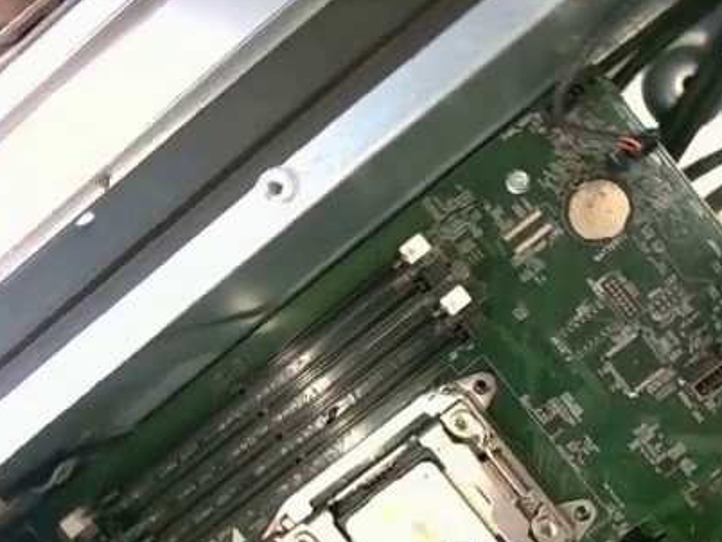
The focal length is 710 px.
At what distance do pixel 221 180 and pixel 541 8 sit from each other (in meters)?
0.047

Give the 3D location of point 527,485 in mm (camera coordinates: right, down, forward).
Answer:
(56, 73, 233)

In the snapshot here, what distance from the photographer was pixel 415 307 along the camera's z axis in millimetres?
240

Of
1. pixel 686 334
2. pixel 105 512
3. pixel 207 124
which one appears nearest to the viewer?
pixel 207 124

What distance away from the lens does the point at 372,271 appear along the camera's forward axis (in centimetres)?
24.4

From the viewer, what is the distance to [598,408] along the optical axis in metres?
0.235

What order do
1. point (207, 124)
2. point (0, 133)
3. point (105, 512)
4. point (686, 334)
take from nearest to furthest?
point (207, 124) → point (686, 334) → point (105, 512) → point (0, 133)

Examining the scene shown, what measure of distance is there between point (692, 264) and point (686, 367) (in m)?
0.035

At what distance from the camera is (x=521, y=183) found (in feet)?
0.773

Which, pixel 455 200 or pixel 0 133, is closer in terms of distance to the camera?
pixel 455 200

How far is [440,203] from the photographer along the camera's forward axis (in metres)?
0.242

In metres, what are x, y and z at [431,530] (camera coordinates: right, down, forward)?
(0.024, 0.088, 0.237)

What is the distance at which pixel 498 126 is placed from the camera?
0.228m

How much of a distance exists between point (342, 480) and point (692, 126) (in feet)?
0.566

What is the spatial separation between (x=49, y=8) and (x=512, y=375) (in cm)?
22.0

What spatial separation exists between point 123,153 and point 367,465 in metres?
0.152

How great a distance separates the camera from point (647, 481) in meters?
0.233

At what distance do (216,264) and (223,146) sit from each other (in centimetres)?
1.6

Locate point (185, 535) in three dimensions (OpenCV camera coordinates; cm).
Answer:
(-6.2, 9.5, 25.8)

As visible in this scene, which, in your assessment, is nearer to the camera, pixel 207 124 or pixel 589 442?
pixel 207 124

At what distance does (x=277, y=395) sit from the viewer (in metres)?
0.250

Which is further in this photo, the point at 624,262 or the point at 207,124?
the point at 624,262

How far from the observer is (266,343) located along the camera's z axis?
251 mm
